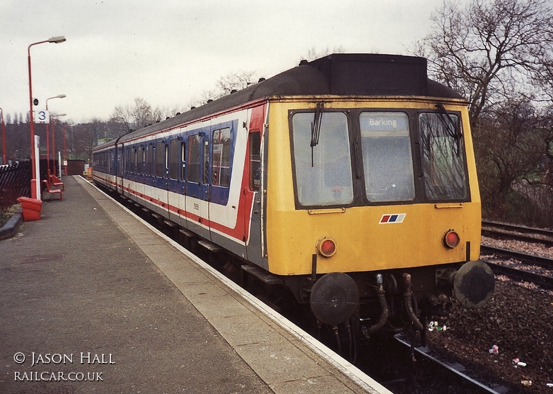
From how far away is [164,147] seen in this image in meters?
12.8

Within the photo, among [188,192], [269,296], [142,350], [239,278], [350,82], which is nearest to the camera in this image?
[142,350]

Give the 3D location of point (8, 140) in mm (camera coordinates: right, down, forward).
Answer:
(-27233, -5763, 55125)

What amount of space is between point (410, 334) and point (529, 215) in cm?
1354

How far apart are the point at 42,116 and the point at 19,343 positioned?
70.0 ft

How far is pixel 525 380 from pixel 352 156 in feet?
10.1

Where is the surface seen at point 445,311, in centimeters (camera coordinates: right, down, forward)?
(200, 135, 643)

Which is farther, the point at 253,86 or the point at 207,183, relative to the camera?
the point at 207,183

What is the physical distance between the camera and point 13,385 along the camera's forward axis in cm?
411

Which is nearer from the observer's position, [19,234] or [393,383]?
[393,383]

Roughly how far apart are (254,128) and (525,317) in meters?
4.47

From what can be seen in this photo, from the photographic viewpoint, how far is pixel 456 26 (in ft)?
76.8

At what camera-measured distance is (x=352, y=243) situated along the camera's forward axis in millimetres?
5656

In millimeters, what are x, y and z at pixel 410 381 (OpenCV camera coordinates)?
(1457, 2003, 5906)

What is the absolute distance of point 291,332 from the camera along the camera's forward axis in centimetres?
526

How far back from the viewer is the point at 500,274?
9906 millimetres

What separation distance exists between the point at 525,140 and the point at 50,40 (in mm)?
17746

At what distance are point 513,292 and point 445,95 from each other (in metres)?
3.94

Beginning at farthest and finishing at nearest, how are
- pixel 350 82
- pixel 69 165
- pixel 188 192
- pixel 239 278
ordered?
pixel 69 165 > pixel 188 192 > pixel 239 278 > pixel 350 82

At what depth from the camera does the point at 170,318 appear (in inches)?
229

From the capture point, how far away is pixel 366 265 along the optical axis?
225 inches

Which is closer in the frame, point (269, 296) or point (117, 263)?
point (269, 296)

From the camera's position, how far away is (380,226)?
5.75 m
